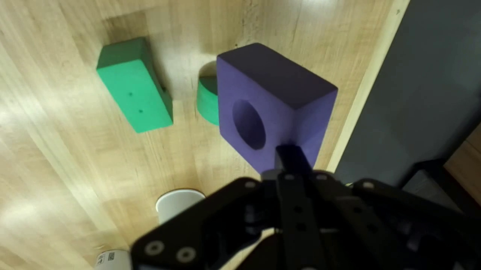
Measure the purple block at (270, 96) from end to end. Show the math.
Actual size: about 8.1 cm
Edges: (248, 162), (284, 57)
Apparent size = sqrt((284 - 248)^2 + (162 - 57)^2) = 111 px
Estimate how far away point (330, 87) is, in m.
0.16
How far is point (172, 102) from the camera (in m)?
0.29
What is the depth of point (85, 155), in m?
0.32
